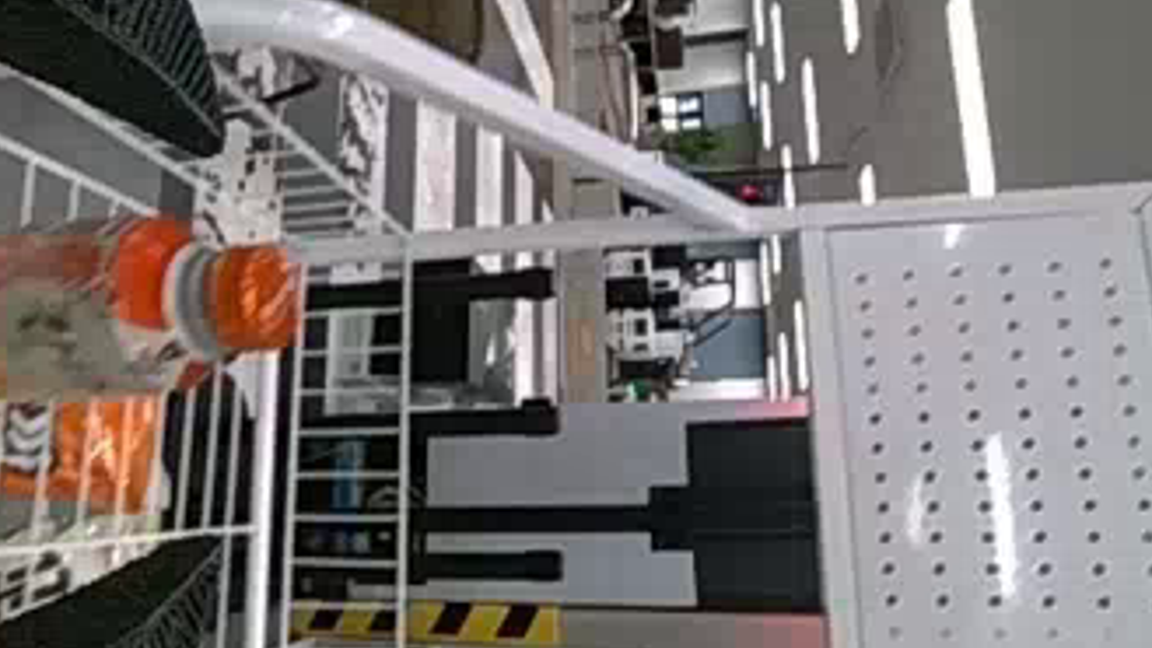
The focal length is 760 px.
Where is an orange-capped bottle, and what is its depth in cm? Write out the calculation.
Pixel: (85, 309)
Edges: (97, 223), (107, 395)
Size in pixels = sqrt((107 - 97)**2 + (395 - 223)**2) = 172 px
Physical size ~ 5.9 cm
Distance = focal length * physical size / size in pixels = 760 * 5.9 / 172 = 26.1 cm
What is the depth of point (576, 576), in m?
2.02
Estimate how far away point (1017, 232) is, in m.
0.42
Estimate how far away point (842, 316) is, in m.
0.43
